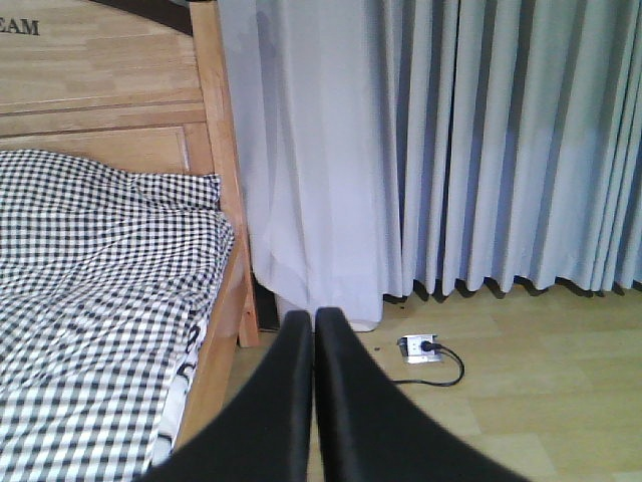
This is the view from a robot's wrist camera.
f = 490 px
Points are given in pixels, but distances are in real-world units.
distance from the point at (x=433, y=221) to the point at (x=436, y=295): 1 ft.
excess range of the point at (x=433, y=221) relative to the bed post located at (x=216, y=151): 1 ft.
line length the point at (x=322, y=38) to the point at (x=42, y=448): 4 ft.
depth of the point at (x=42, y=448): 2 ft.
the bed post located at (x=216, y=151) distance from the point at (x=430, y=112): 2 ft.
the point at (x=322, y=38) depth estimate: 4 ft.
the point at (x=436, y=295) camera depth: 6 ft.
